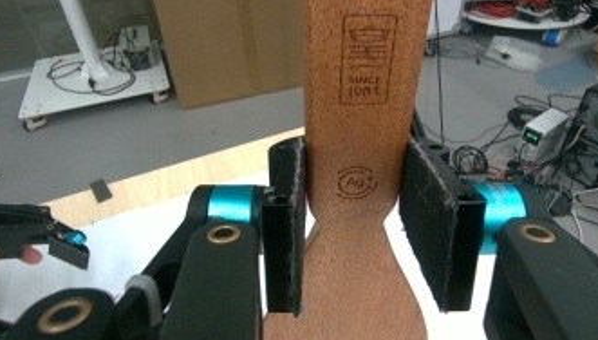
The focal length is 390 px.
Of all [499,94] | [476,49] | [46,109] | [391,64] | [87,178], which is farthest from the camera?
[476,49]

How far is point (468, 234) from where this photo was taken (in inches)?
2.80

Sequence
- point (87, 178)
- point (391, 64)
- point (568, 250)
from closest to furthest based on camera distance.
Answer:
1. point (568, 250)
2. point (391, 64)
3. point (87, 178)

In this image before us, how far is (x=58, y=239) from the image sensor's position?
0.372 metres

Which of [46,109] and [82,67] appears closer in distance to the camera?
[46,109]

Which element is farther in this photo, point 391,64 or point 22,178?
point 22,178

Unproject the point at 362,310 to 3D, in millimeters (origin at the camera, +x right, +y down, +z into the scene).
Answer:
(18, 40, 112)

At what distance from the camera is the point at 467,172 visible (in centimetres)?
148.5

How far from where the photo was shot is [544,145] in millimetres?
1474

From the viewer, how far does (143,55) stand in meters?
2.089

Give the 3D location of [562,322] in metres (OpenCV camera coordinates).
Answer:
(0.032, 0.019, 0.047)

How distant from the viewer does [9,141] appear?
5.954 feet

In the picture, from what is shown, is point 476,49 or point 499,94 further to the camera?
point 476,49

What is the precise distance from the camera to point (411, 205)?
0.311ft

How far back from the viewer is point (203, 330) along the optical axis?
0.048m

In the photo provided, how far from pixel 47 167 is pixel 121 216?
4.541 ft

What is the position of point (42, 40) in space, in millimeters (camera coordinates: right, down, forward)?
(-1460, -738, 2253)

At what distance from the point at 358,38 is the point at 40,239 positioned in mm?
401

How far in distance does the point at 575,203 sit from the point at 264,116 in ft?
4.345

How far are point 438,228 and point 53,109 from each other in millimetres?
2138

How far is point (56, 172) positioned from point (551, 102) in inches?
90.50

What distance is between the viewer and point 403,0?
75mm

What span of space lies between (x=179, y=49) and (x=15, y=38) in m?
1.123
